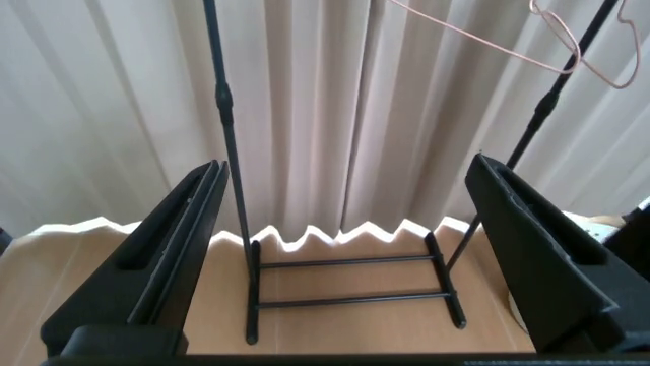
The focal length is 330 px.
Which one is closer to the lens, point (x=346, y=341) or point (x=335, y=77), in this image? point (x=335, y=77)
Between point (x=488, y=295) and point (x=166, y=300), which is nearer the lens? point (x=166, y=300)
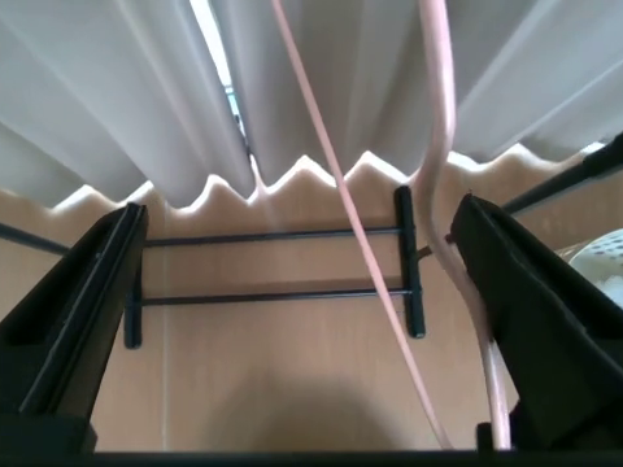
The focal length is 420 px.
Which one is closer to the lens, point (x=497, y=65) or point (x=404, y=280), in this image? point (x=497, y=65)
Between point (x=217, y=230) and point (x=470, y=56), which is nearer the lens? point (x=470, y=56)
